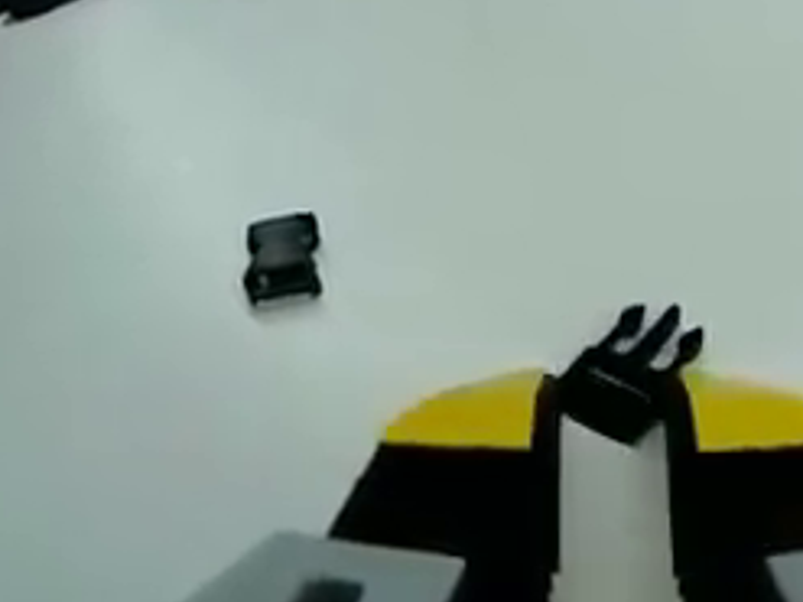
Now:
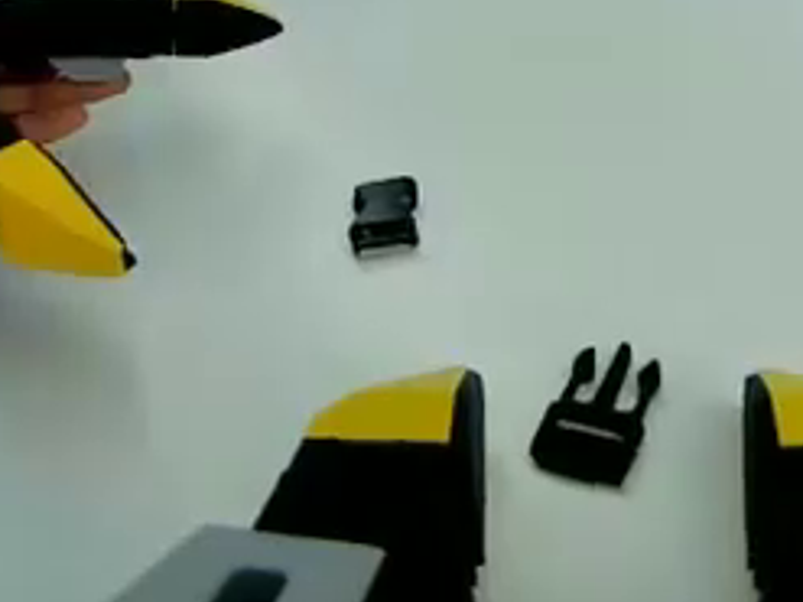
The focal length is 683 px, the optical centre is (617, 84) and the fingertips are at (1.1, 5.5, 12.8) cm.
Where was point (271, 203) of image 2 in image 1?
[161, 240]
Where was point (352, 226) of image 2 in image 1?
[247, 272]
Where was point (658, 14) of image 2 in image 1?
[578, 22]
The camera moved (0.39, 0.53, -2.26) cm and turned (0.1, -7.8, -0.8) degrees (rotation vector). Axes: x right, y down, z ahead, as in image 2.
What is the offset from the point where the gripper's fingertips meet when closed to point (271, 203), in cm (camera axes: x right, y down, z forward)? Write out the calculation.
Match in image 1: (161, 240)
Lens distortion: too large to triangulate
Depth ≈ 20.4 cm
Right of the camera ≈ -11.5 cm
Down from the camera ≈ 3.9 cm
Offset = (right, down, depth) − fingertips = (-11.5, 3.9, 20.4) − (1.1, 5.5, 12.8) = (-12.6, -1.6, 7.6) cm
If I closed now, would that point be between the fingertips? no
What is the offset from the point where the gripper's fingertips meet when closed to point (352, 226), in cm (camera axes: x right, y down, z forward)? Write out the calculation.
Match in image 1: (247, 272)
Lens distortion: too large to triangulate
Depth ≈ 18.0 cm
Right of the camera ≈ -7.5 cm
Down from the camera ≈ 4.0 cm
Offset = (right, down, depth) − fingertips = (-7.5, 4.0, 18.0) − (1.1, 5.5, 12.8) = (-8.6, -1.5, 5.2) cm
If I closed now, would that point be between the fingertips? no
